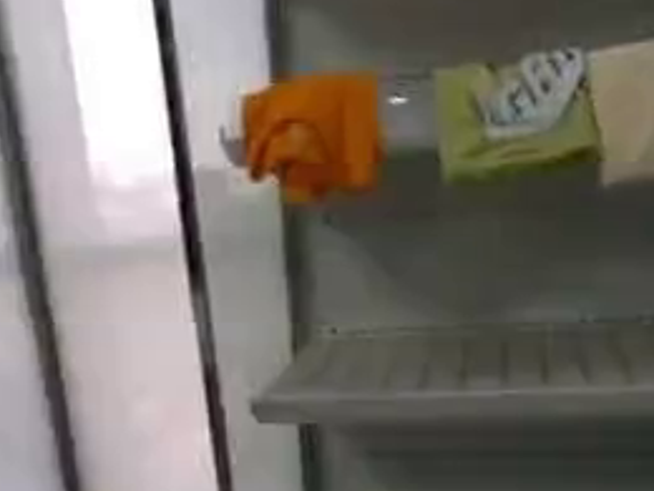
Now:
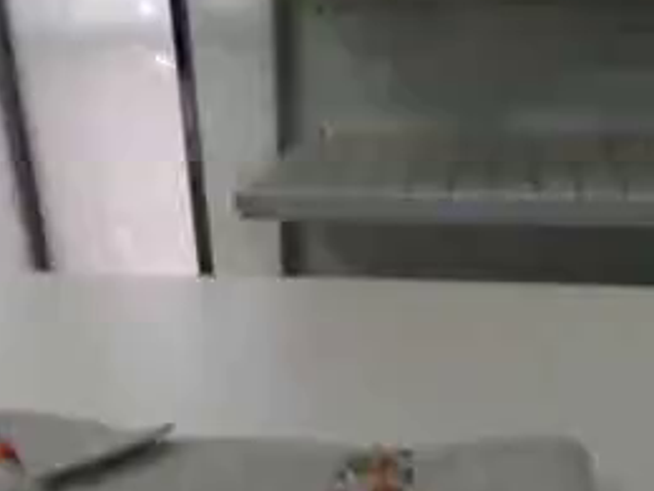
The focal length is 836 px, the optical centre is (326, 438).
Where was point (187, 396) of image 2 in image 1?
out of view
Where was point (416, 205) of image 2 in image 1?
[428, 402]
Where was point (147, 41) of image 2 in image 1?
[167, 253]
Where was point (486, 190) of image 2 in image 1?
[496, 384]
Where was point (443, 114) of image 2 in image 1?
[450, 308]
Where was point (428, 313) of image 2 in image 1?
out of view
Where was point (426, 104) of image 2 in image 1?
[432, 300]
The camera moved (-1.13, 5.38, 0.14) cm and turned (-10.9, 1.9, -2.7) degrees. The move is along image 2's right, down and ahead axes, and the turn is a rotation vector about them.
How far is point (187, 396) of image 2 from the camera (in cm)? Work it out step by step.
Same point in image 1: out of view, so can't triangulate
Depth by eye ≈ 48.3 cm
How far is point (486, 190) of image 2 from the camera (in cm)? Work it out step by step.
Same point in image 1: (496, 384)
Lens distortion: small
With the camera's turn undone = (496, 384) rotated by (10.9, -1.9, 2.7) degrees = (478, 229)
Parallax in y = 229 - 190 = 39 px
Pixels from centre = 229 - 438 = -209 px
Depth = (focal length · move down - pixels from centre · move ahead) / parallax = (836 · 5.38 - (-209) · 0.14) / 39 = (4497.68 - (-29.26)) / 39 = 4526.94 / 39 = 116.1 cm
